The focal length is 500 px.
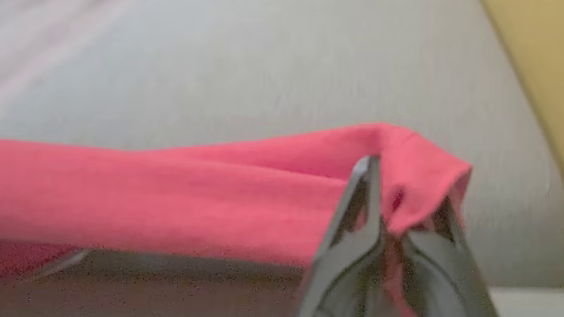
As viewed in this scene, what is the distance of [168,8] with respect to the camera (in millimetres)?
685

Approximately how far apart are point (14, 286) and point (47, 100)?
0.264m

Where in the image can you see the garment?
(95,190)

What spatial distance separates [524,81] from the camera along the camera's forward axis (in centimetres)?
59.3

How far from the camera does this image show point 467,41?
0.603 m

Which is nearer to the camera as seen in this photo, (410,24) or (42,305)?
(42,305)

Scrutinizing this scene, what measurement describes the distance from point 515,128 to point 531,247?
0.126 m

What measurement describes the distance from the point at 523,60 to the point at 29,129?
56.4cm

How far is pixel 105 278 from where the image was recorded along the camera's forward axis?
1.012ft

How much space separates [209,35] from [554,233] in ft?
1.395

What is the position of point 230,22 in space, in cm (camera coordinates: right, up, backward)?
(-6.1, 16.5, -62.1)

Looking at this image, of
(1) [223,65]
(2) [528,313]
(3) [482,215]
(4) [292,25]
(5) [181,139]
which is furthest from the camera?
(4) [292,25]

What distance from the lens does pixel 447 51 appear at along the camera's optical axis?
0.571 m

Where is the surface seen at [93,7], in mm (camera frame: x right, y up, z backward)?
(-593, 487, -1717)

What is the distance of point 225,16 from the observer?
63.8 centimetres

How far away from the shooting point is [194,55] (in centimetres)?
55.3

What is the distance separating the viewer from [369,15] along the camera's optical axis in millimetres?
640

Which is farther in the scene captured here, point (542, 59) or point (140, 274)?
point (542, 59)
